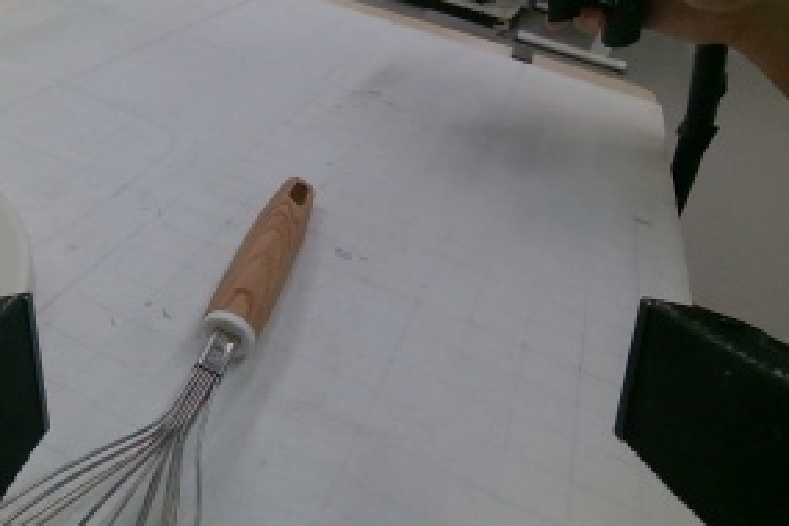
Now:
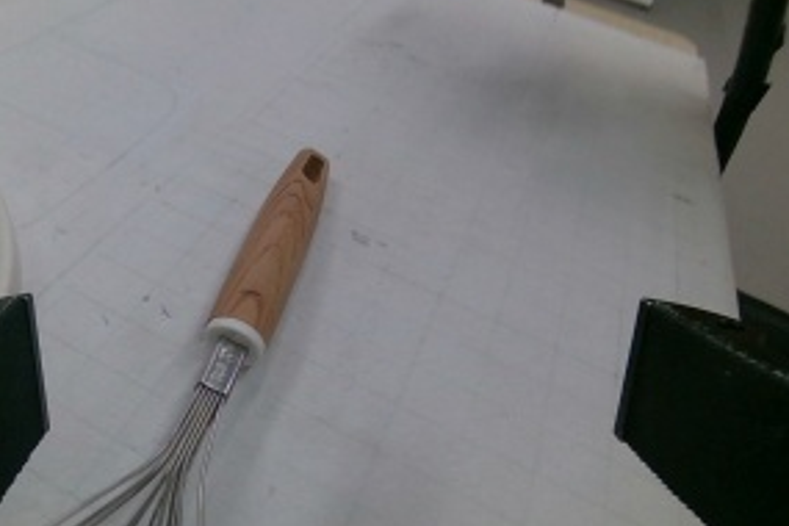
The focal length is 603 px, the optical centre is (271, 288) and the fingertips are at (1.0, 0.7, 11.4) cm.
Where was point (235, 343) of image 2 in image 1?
[228, 333]
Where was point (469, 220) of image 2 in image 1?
[444, 239]
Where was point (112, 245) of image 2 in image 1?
[117, 259]
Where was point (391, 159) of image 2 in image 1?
[371, 188]
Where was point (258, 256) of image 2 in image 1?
[249, 262]
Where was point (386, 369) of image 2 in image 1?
[367, 362]
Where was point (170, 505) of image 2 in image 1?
[169, 468]
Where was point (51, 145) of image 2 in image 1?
[62, 177]
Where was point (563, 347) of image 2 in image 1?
[531, 345]
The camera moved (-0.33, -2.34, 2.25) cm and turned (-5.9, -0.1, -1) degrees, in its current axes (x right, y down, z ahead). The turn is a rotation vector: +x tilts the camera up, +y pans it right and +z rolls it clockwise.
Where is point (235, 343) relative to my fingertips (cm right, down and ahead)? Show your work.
Match in image 1: (228, 333)
Lens distortion: small
Corrected for the turn = (228, 333) rotated by (5.9, 0.1, 1) degrees = (229, 270)
Parallax in y = 270 - 343 = -73 px
Pixels from centre = 270 - 288 = -18 px
Depth = (focal length * move down - pixels from centre * move ahead) / parallax = (603 * (-2.34) - (-18) * 2.25) / (-73) = (-1411.02 - (-40.5)) / (-73) = -1370.52 / (-73) = 18.8 cm
Right of the camera = (x - centre x) * depth / focal length = (235 - 271) * 18.8 / 603 = -1.1 cm
Down from the camera = (y - centre y) * depth / focal length = (343 - 288) * 18.8 / 603 = 1.7 cm
Offset = (right, down, depth) - fingertips = (-1.1, 1.7, 18.8) - (1.0, 0.7, 11.4) = (-2.1, 1.0, 7.4) cm
Would the fingertips close on that exact spot? no
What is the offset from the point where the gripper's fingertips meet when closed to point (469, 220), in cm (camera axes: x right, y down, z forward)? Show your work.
Match in image 1: (444, 239)
Lens distortion: small
Corrected for the turn = (444, 239) rotated by (5.9, 0.1, 1) degrees = (449, 179)
Parallax in y = 179 - 220 = -41 px
Pixels from centre = 179 - 288 = -109 px
Depth = (focal length * move down - pixels from centre * move ahead) / parallax = (603 * (-2.34) - (-109) * 2.25) / (-41) = (-1411.02 - (-245.25)) / (-41) = -1165.77 / (-41) = 28.4 cm
Right of the camera = (x - centre x) * depth / focal length = (469 - 271) * 28.4 / 603 = 9.3 cm
Down from the camera = (y - centre y) * depth / focal length = (220 - 288) * 28.4 / 603 = -3.2 cm
Offset = (right, down, depth) - fingertips = (9.3, -3.2, 28.4) - (1.0, 0.7, 11.4) = (8.3, -3.9, 17.0) cm
Would the fingertips close on that exact spot? no
